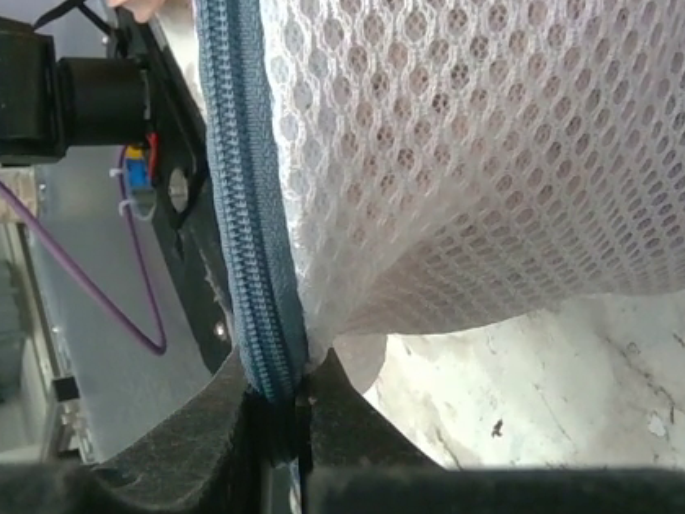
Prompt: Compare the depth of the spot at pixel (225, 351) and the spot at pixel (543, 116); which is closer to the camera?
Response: The spot at pixel (543, 116)

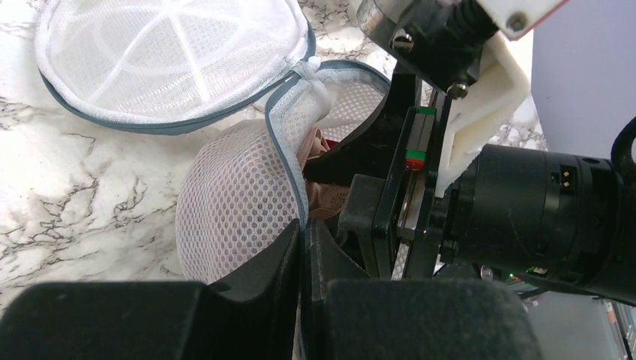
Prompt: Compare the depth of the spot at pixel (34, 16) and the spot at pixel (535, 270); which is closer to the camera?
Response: The spot at pixel (535, 270)

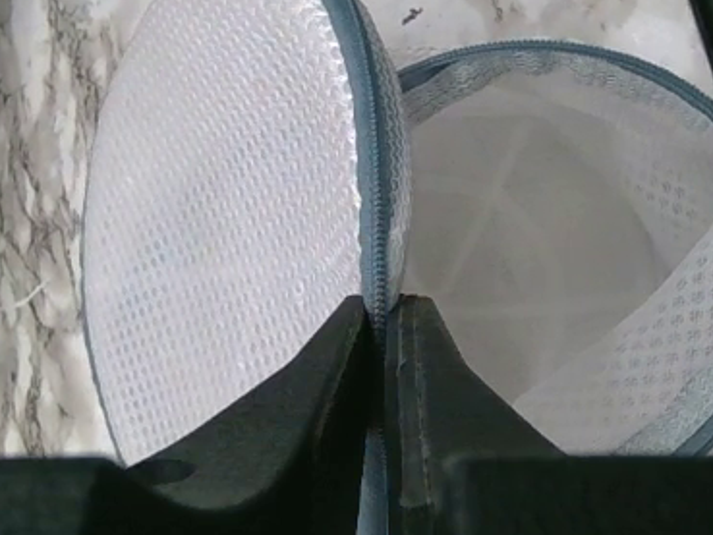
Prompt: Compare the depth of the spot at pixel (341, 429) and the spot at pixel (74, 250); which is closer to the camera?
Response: The spot at pixel (341, 429)

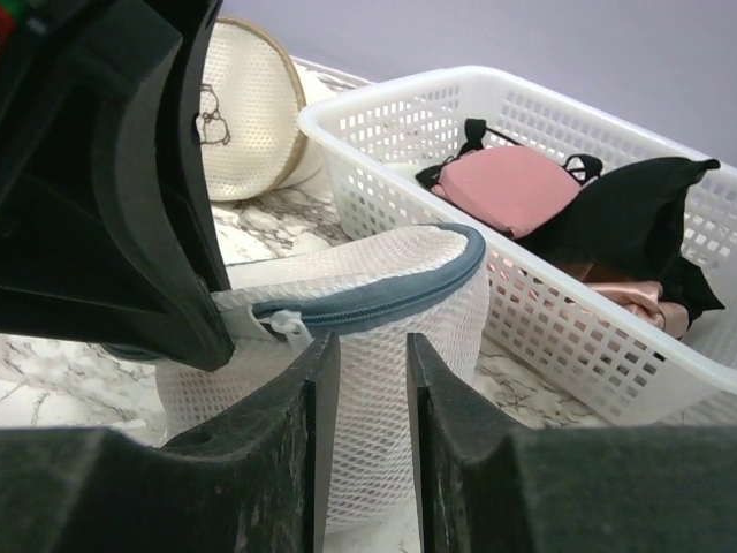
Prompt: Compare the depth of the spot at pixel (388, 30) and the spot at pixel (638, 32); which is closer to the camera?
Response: The spot at pixel (638, 32)

